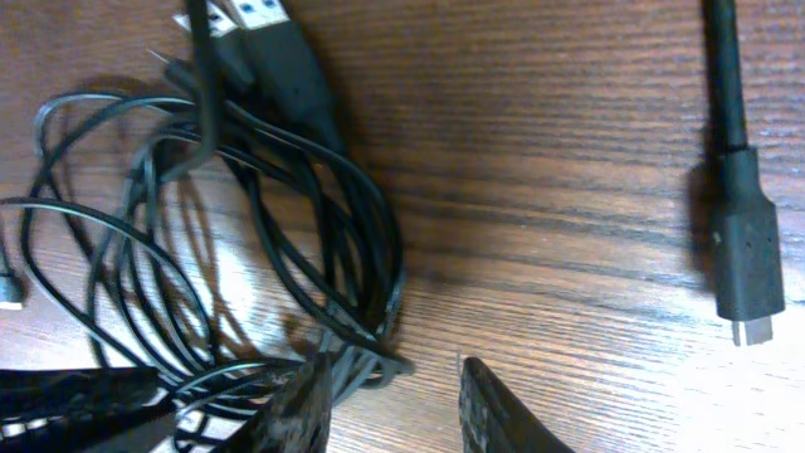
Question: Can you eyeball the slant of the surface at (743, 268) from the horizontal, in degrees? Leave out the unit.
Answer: 10

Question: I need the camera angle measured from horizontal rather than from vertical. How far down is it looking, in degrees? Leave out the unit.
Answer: 63

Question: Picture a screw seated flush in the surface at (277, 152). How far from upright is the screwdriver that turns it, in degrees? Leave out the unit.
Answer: 29

